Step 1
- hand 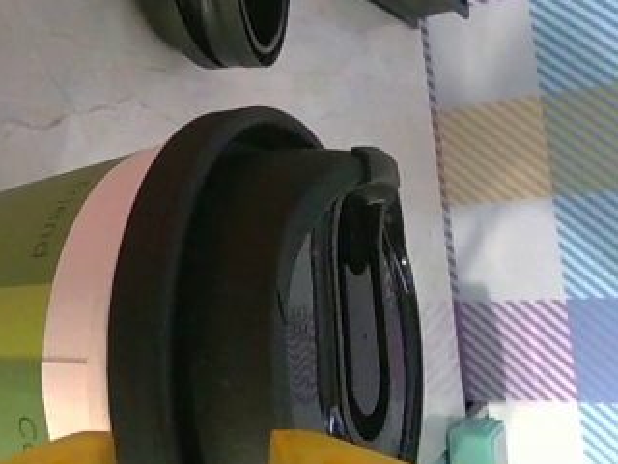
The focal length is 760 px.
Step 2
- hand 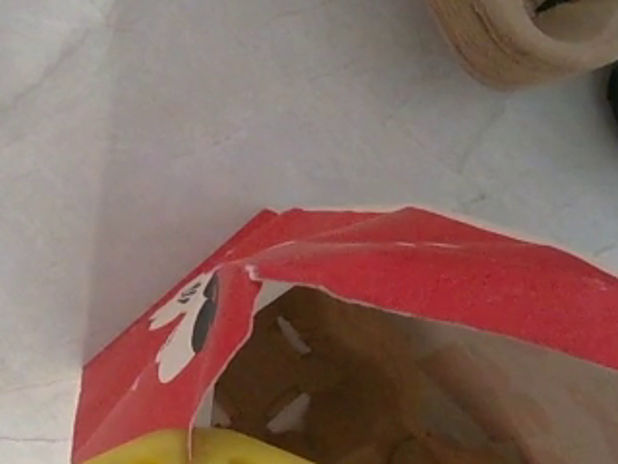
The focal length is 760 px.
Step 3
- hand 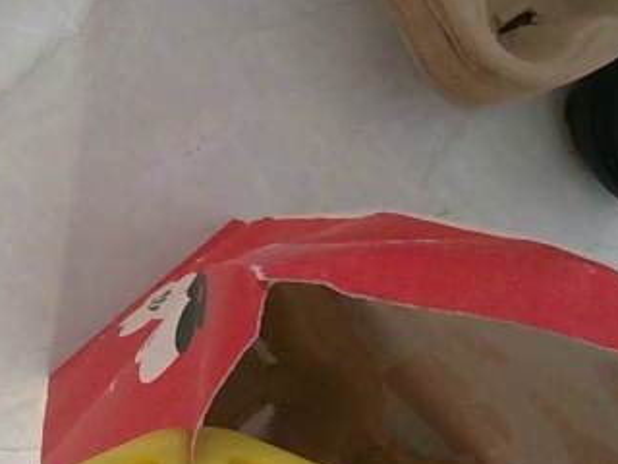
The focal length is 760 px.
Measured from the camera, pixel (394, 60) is 0.37 metres away.
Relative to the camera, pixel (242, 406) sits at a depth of 0.34 metres.
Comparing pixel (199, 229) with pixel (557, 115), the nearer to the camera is pixel (199, 229).
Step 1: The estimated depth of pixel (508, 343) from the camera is 0.72 metres.
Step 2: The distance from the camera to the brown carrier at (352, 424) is 0.33 metres.
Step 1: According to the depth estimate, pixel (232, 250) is 0.11 metres from the camera.
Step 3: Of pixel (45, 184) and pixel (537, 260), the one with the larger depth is pixel (45, 184).
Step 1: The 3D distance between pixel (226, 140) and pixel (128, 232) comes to 0.02 metres.
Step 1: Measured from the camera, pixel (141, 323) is 0.10 metres away.
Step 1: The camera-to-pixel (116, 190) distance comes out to 0.12 metres.
